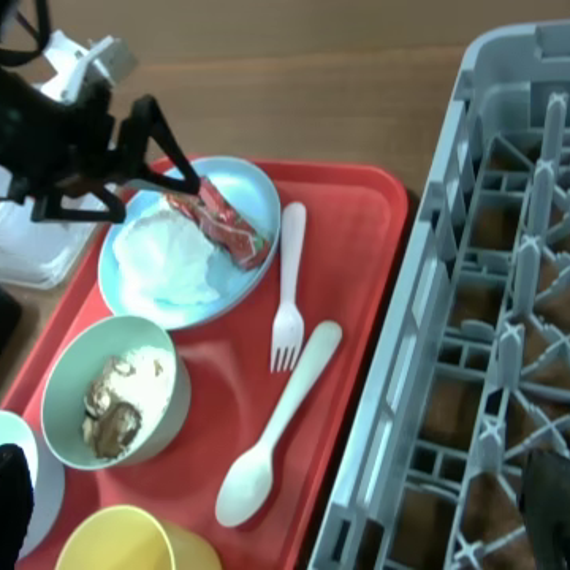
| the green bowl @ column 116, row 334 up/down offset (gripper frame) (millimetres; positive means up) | -140 |
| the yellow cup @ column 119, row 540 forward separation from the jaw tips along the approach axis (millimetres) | 146 |
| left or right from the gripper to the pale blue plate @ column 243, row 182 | left |
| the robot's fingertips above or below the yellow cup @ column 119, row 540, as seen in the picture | above |
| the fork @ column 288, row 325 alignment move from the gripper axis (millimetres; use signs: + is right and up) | 9, -121 |
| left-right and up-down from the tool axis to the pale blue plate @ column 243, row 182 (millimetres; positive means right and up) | -33, -42 |
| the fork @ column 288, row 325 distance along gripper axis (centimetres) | 27.3 |
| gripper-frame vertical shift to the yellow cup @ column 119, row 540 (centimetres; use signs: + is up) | -20.1 |
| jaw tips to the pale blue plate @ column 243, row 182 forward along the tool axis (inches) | 15.8 |
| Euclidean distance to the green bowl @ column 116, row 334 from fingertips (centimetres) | 34.8 |
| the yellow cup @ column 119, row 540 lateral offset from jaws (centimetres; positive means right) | -9.6 |
